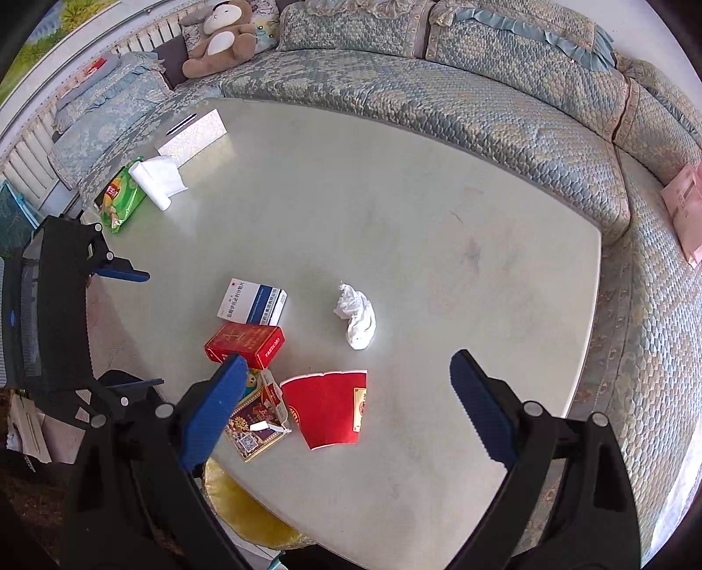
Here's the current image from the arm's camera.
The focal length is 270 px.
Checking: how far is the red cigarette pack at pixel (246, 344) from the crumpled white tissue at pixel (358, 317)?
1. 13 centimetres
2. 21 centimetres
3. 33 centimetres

1

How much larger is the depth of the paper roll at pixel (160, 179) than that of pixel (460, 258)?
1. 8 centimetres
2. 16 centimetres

1

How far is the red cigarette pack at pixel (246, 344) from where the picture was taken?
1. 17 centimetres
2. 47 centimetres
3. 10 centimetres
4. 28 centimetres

4

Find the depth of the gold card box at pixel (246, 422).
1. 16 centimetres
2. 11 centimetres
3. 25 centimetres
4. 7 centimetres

3

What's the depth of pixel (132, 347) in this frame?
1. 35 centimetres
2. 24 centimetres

1

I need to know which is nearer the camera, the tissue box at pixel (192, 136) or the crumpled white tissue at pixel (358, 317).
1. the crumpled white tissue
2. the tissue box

1

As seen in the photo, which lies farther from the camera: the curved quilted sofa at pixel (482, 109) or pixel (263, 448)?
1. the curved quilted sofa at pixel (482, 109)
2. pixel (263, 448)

1

